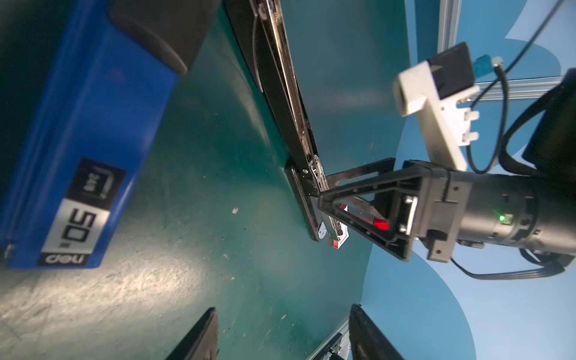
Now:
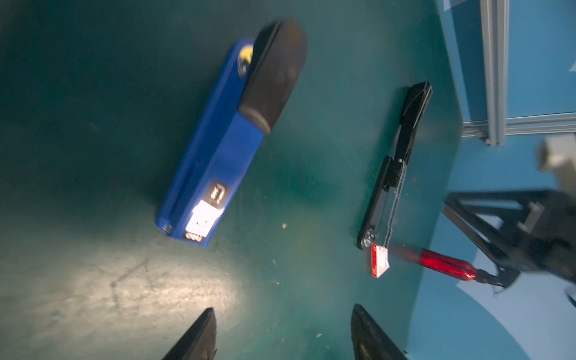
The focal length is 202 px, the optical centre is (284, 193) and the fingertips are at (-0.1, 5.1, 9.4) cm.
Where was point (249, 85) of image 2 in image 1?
out of view
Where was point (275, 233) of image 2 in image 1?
[223, 221]
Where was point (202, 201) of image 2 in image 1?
[65, 199]
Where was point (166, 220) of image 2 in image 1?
[5, 239]
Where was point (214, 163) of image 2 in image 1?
[76, 130]
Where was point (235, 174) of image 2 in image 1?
[131, 146]
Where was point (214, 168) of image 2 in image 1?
[80, 139]
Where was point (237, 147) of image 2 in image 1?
[127, 98]
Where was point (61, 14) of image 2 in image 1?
out of view
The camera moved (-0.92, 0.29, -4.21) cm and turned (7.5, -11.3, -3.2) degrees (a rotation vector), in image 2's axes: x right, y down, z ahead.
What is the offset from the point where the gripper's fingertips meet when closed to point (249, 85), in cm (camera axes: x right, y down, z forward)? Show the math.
Same point in image 1: out of view, so can't triangulate
Depth ≈ 11.4 cm
Right of the camera ≈ -2.0 cm
Down from the camera ≈ -5.7 cm
Offset = (right, down, depth) − fingertips = (-2.0, -5.7, 11.4) − (-0.1, 5.1, 9.4) = (-1.9, -10.8, 2.0) cm
If I closed now, would that point be between the fingertips? no
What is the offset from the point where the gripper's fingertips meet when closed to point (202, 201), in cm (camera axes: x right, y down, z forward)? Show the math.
Same point in image 1: (65, 199)
Lens distortion: small
Corrected for the turn = (65, 199) rotated by (-7.5, 11.3, 3.2) degrees = (135, 213)
Parallax in x = 135 − 202 = -67 px
Pixels from centre = 135 − 284 = -149 px
Depth = (focal length × move right − pixels from centre × move ahead) / parallax = (202 × (-0.92) − (-149) × (-4.21)) / (-67) = (-185.84 − 627.29) / (-67) = -813.13 / (-67) = 12.1 cm
Right of the camera = (x − centre x) × depth / focal length = (202 − 284) × 12.1 / 202 = -4.9 cm
Down from the camera = (y − centre y) × depth / focal length = (201 − 193) × 12.1 / 202 = 0.5 cm
Offset = (right, down, depth) − fingertips = (-4.9, 0.5, 12.1) − (-0.1, 5.1, 9.4) = (-4.8, -4.6, 2.7) cm
If I closed now, would that point be between the fingertips? no
